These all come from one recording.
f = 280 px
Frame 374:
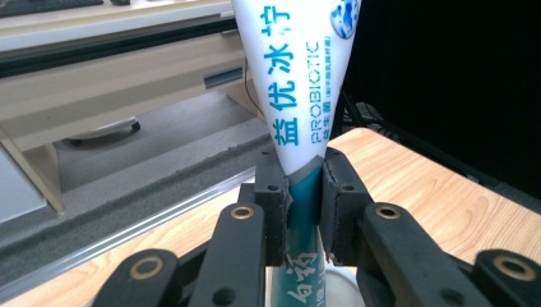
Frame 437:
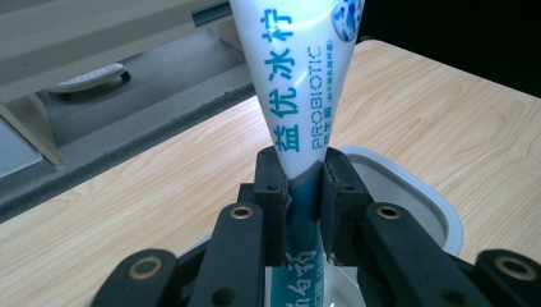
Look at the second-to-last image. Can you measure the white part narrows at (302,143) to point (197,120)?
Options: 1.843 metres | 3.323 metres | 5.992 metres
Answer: 1.843 metres
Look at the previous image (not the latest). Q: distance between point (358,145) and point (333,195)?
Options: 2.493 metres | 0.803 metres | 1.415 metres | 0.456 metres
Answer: 0.456 metres
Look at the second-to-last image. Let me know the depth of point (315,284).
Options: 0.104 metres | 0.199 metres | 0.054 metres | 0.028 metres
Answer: 0.104 metres
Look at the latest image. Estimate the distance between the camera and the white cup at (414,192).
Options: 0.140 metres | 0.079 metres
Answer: 0.140 metres
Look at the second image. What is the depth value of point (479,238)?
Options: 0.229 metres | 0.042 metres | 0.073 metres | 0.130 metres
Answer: 0.229 metres
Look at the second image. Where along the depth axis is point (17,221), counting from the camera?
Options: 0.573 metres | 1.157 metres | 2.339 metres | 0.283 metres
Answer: 0.283 metres
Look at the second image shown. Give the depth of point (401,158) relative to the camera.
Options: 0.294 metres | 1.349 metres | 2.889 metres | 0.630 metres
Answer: 0.294 metres
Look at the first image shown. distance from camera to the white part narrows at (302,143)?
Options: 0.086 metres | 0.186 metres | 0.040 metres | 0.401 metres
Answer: 0.086 metres
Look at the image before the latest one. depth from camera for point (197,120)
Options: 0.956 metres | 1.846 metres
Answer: 1.846 metres
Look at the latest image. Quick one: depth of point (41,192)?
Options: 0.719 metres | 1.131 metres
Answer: 1.131 metres
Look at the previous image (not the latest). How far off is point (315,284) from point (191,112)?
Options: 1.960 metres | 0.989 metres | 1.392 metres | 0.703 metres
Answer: 1.960 metres
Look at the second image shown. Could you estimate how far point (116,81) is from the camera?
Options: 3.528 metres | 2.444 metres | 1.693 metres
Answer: 1.693 metres
